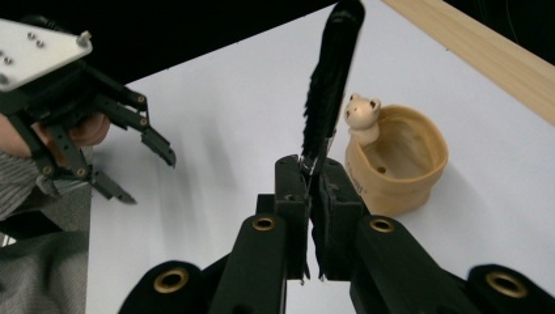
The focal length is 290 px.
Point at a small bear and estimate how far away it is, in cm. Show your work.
Pixel: (363, 107)
Edges: (361, 144), (363, 97)
Size in pixels = √((363 − 361)² + (144 − 97)²) = 47 px
Real size ≈ 3.7 cm
Distance = focal length × real size ÷ size in pixels = 290 × 3.7 ÷ 47 = 22.8 cm
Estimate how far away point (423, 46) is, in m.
0.389
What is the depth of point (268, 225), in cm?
7.5
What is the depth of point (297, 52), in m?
0.436
